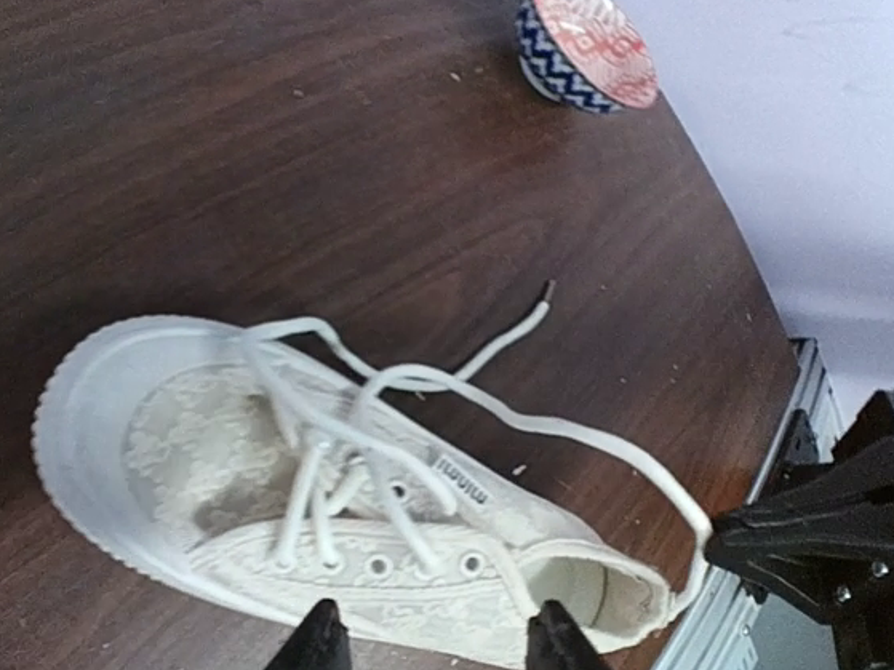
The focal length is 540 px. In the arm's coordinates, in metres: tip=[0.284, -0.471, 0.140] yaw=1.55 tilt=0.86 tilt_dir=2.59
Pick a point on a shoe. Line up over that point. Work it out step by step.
Shoe: pixel (232, 467)
Spot straight below the gripper: (314, 573)
Offset right in the image ≈ -0.027 m
Offset up in the image ≈ 0.032 m
Image right, in the arm's axes = (cos(yaw), sin(yaw)) = (cos(1.55), sin(1.55)) = (0.021, 1.000)
Image up, in the arm's axes = (-sin(yaw), cos(yaw)) = (-1.000, 0.021)
Move = offset right × image right + offset up × image up = -0.027 × (0.021, 1.000) + 0.032 × (-1.000, 0.021) = (-0.033, -0.026) m
Target = tip + move = (0.284, -0.471) + (-0.033, -0.026) = (0.251, -0.497) m
Length of the move = √((-0.033)² + (-0.026)²) = 0.042 m
Already lined up (within 0.02 m)? 0.042 ≥ 0.02, so no
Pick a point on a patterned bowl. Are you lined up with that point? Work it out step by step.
Patterned bowl: pixel (576, 23)
Spot straight below the gripper: (314, 573)
Offset right in the image ≈ 0.168 m
Offset up in the image ≈ 0.353 m
Image right, in the arm's axes = (cos(yaw), sin(yaw)) = (cos(1.55), sin(1.55)) = (0.021, 1.000)
Image up, in the arm's axes = (-sin(yaw), cos(yaw)) = (-1.000, 0.021)
Move = offset right × image right + offset up × image up = 0.168 × (0.021, 1.000) + 0.353 × (-1.000, 0.021) = (-0.349, 0.175) m
Target = tip + move = (0.284, -0.471) + (-0.349, 0.175) = (-0.065, -0.296) m
Length of the move = √((-0.349)² + 0.175²) = 0.390 m
Lined up (within 0.02 m)? 0.390 ≥ 0.02, so no
